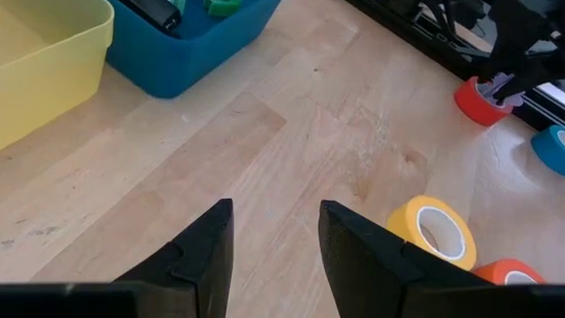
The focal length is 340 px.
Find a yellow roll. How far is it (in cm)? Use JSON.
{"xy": [424, 213], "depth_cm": 26.3}
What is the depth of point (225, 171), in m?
0.253
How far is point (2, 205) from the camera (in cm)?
19.0
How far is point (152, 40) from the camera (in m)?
0.227
